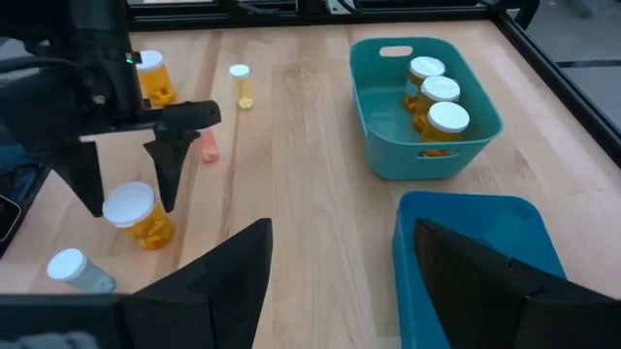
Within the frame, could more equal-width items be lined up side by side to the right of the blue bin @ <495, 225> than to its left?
no
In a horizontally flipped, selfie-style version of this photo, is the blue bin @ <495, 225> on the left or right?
left
